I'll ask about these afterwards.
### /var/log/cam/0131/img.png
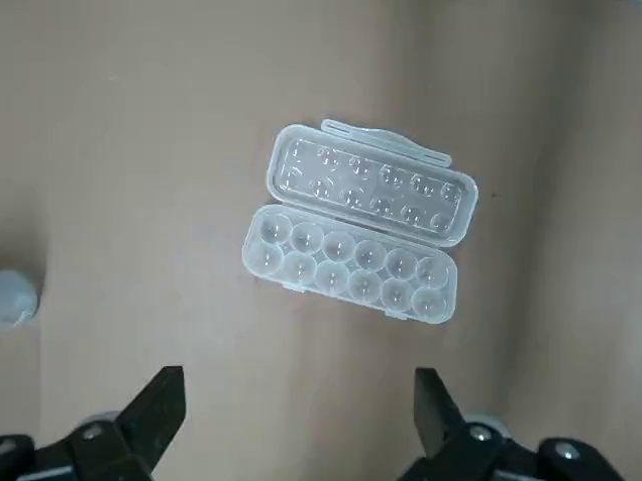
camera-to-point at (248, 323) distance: 600 mm
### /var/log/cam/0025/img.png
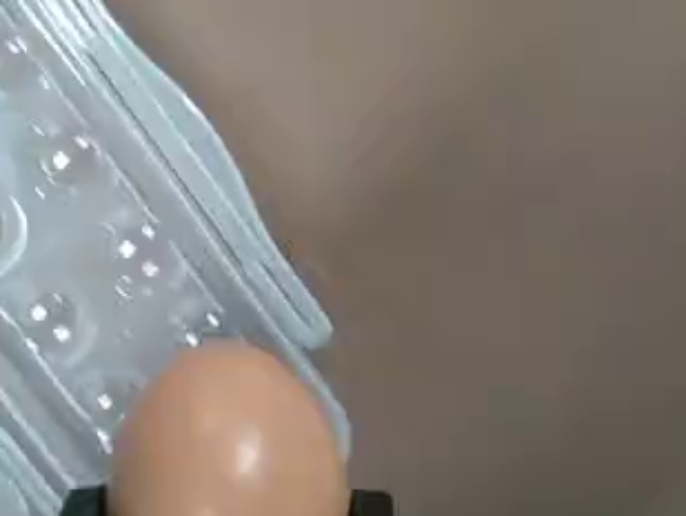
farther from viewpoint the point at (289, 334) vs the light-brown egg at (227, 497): the point at (289, 334)
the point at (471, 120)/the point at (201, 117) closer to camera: the point at (201, 117)
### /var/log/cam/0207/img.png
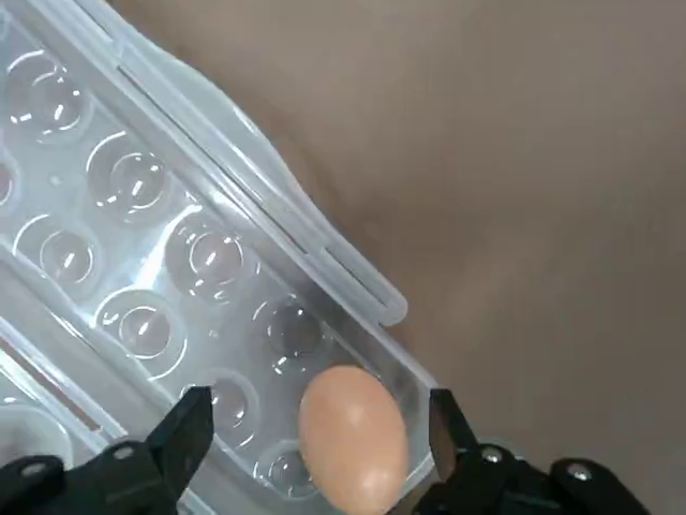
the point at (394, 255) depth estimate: 185 mm
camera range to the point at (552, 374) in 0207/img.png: 190 mm
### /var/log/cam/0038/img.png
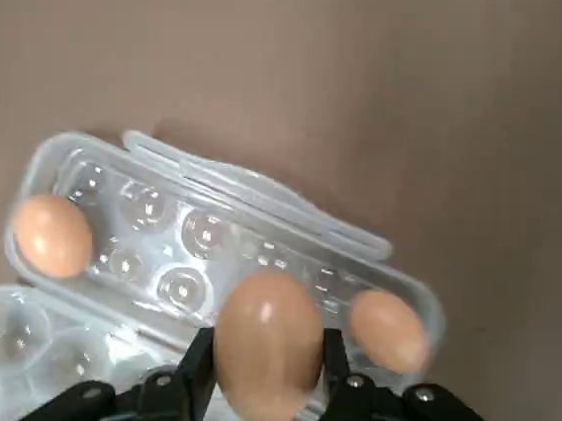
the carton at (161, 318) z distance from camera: 286 mm
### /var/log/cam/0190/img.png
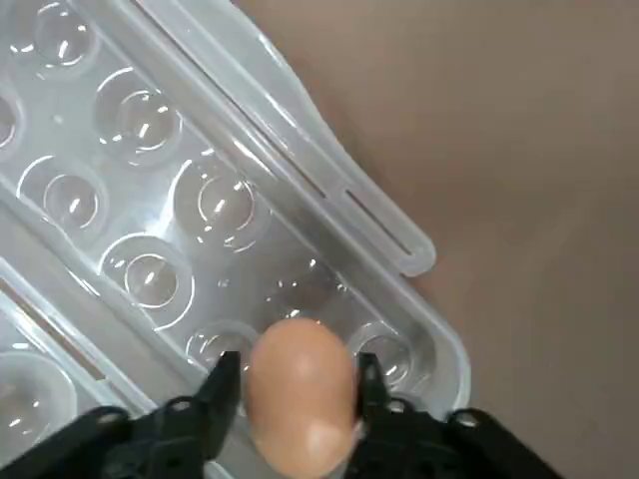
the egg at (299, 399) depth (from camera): 125 mm
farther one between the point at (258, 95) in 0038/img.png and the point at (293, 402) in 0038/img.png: the point at (258, 95) in 0038/img.png
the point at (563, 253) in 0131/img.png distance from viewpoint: 598 mm
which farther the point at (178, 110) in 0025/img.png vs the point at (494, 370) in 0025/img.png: the point at (494, 370) in 0025/img.png
